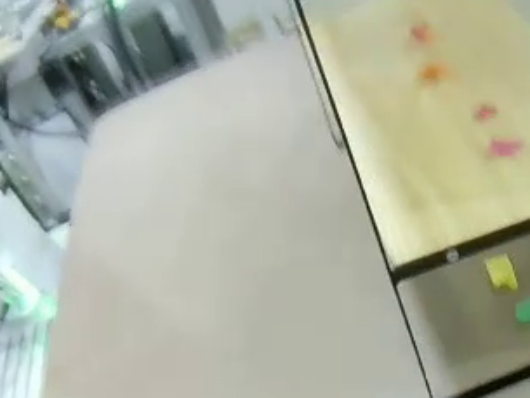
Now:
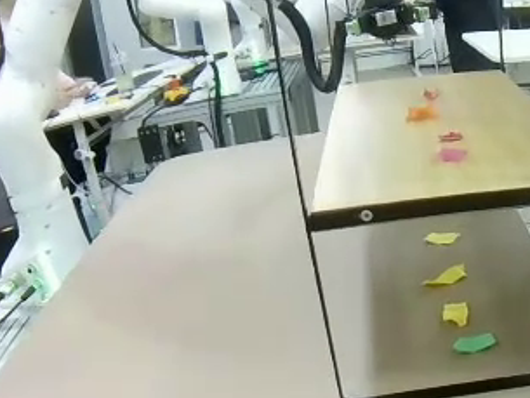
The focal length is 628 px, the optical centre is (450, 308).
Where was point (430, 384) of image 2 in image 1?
[508, 364]
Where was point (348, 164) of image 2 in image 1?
[393, 172]
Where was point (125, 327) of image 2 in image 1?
[154, 357]
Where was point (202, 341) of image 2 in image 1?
[248, 357]
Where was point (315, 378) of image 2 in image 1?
[390, 379]
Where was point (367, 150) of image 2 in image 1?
[397, 143]
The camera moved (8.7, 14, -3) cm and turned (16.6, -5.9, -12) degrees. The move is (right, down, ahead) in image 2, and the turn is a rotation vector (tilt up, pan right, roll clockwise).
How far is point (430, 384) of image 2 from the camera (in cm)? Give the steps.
Same point in image 1: (508, 364)
Lens distortion: small
With the camera's turn undone = (508, 364) rotated by (-16.6, 5.9, 12) degrees = (547, 578)
Shift in y = 578 - 384 = 194 px
Pixels from centre = 578 - 308 = 270 px
Depth = (focal length * move down - pixels from centre * move ahead) / shift = (628 * 14 - 270 * (-3)) / 194 = (8792 - (-810)) / 194 = 9602 / 194 = 49.5 cm
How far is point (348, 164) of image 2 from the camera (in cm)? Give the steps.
Same point in image 1: (393, 172)
Lens distortion: small
With the camera's turn undone = (393, 172) rotated by (-16.6, 5.9, 12) degrees = (468, 353)
Shift in y = 353 - 164 = 189 px
Pixels from centre = 353 - 308 = 45 px
Depth = (focal length * move down - pixels from centre * move ahead) / shift = (628 * 14 - 45 * (-3)) / 189 = (8792 - (-135)) / 189 = 8927 / 189 = 47.2 cm
